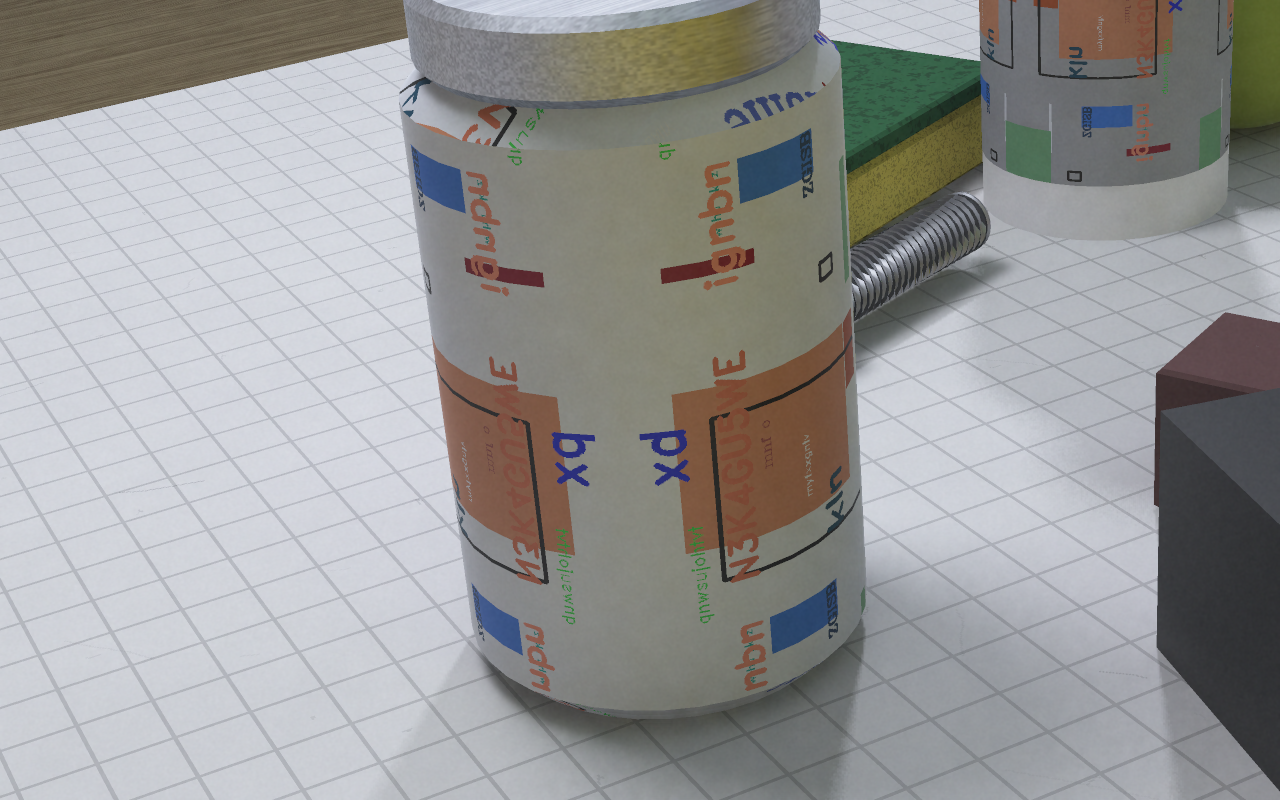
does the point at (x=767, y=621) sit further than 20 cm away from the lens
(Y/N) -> Y.
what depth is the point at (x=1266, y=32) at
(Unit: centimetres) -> 60.9
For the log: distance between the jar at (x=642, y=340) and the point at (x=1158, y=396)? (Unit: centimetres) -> 13.1
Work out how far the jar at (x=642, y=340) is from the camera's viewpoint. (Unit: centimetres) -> 36.9
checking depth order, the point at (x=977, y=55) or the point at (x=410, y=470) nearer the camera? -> point at (x=410, y=470)
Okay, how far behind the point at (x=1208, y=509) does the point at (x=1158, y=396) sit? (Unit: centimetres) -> 6.7
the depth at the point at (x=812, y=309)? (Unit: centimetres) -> 38.2
